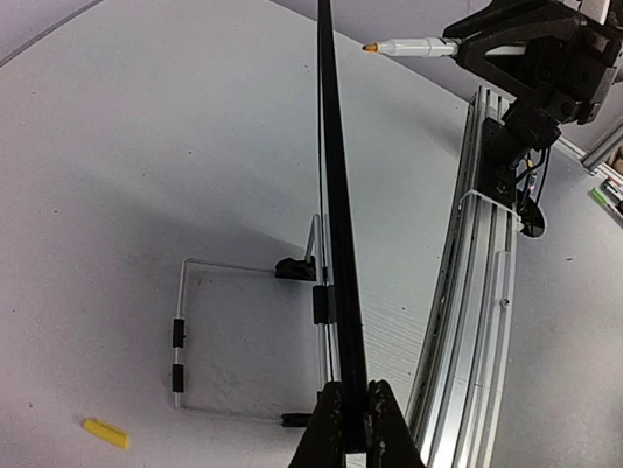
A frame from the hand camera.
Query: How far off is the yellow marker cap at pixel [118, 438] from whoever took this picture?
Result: roughly 252 millimeters
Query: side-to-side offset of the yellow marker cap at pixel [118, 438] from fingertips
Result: left 209 millimeters
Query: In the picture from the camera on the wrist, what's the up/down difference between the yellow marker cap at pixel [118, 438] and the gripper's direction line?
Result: down 212 millimeters
